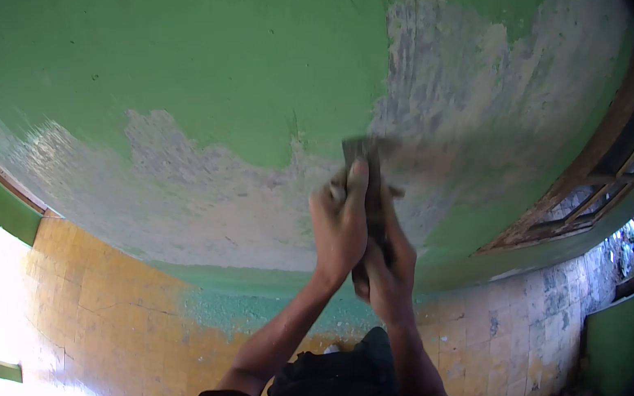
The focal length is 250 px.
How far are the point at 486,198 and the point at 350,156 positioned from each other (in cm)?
28.7

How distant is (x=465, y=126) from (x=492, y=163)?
9.1 centimetres

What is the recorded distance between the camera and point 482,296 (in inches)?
53.84

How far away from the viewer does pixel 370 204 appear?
279 millimetres

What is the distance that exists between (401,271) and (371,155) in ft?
0.425

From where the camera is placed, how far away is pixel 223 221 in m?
0.453

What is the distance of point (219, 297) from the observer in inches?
59.54

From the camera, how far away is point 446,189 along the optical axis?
1.121ft

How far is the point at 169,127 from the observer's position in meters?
0.232

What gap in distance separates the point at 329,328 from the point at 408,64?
1510 millimetres

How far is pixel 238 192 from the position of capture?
1.168 feet

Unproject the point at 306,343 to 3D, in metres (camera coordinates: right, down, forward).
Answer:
(-0.043, 0.875, 1.331)

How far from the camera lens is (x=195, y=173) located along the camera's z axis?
1.021ft

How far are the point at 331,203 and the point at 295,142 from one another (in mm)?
75

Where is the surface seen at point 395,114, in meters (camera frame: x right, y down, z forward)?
(0.077, -0.080, 0.225)

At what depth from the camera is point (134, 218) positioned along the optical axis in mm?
467

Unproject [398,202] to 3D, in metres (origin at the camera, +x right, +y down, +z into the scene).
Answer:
(0.129, 0.008, 0.381)
